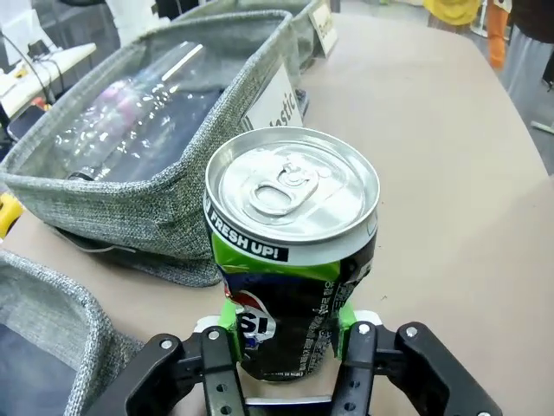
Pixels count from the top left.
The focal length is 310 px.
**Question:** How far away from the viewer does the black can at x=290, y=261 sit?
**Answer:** Somewhere near 9.3 centimeters.

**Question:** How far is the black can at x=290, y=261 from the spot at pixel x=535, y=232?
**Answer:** Somewhere around 27.0 centimeters.

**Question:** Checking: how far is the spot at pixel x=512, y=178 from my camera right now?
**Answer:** About 27.0 centimeters from the camera.

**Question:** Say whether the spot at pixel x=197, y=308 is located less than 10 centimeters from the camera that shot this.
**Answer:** No

